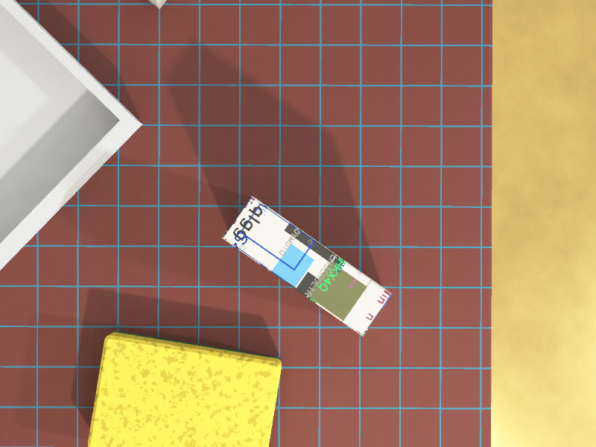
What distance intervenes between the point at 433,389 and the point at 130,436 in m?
0.18

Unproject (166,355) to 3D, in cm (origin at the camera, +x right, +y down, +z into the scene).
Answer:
(-7.6, 7.6, 61.9)

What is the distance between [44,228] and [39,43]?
11.0cm

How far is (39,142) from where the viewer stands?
642 millimetres

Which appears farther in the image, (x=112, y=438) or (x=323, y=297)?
(x=112, y=438)

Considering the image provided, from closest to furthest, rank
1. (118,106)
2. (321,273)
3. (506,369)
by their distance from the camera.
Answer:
(321,273)
(118,106)
(506,369)

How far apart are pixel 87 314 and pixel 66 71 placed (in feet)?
0.48

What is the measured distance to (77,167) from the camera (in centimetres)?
61.8

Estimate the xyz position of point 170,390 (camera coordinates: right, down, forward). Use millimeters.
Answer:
(-73, 96, 619)

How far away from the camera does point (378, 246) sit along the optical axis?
2.115 feet

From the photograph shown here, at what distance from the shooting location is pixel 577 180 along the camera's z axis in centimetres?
129.4

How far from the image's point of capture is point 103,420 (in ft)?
2.03

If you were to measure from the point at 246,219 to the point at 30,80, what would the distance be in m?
0.17

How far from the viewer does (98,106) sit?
642 millimetres

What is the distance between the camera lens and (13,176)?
64.2 cm

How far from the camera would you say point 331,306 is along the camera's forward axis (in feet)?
1.87

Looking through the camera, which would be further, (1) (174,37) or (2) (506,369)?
(2) (506,369)
